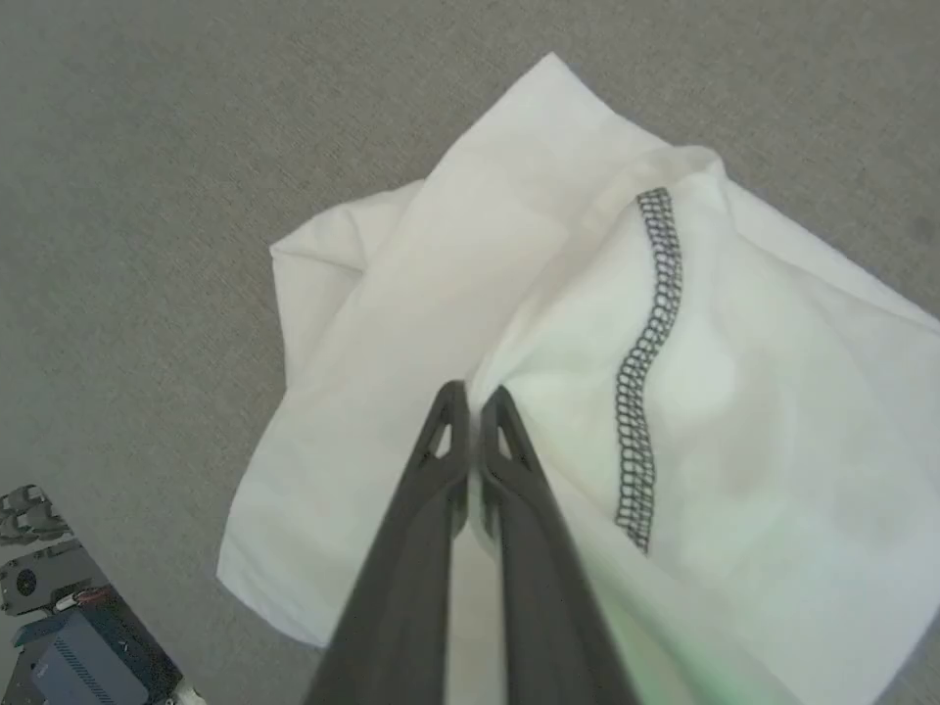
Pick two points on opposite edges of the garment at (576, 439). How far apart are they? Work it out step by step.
Physical size ≈ 25.1 cm
Edges: (274, 256), (914, 644)
Size in pixels = √((914 - 274)² + (644 - 256)²) = 748 px
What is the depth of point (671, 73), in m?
0.184
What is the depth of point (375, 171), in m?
0.191
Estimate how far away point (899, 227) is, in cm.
16.2
